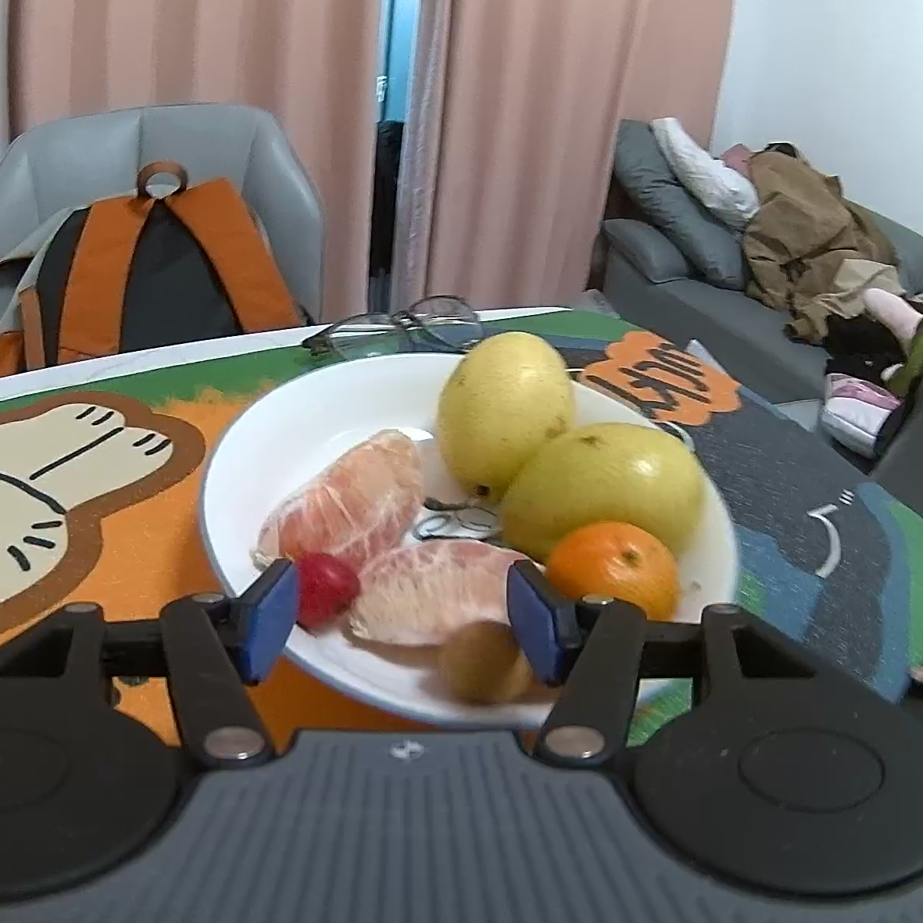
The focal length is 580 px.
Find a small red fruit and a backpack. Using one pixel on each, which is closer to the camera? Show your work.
Small red fruit: pixel (326, 590), depth ≈ 17.1 cm
Backpack: pixel (154, 281), depth ≈ 55.4 cm
Comparison: 17.1 < 55.4
Closer to the camera: small red fruit
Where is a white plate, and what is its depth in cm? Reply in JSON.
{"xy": [255, 453], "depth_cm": 22.2}
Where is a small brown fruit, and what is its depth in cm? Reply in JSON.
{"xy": [482, 664], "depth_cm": 15.0}
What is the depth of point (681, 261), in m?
1.777
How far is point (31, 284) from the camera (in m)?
0.517
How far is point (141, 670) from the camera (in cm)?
8.5
